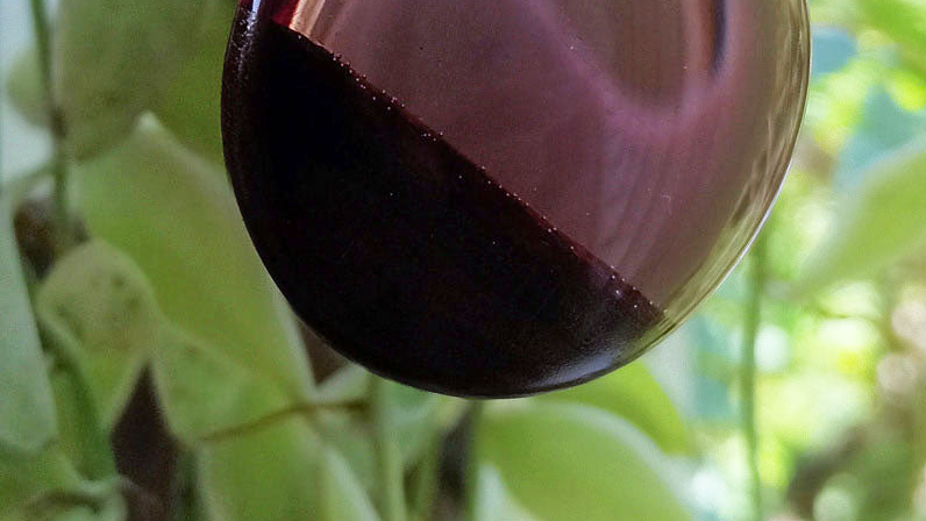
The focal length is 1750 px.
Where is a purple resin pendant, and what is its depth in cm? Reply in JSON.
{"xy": [515, 88], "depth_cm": 11.6}
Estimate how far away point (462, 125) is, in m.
0.116
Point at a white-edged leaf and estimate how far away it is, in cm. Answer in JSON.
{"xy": [193, 251], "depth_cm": 14.5}
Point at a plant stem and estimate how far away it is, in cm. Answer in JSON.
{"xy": [48, 80], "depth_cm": 14.7}
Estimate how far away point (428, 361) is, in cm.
12.1
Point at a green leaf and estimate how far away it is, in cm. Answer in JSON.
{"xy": [129, 6], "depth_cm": 14.0}
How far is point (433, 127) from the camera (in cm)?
11.7
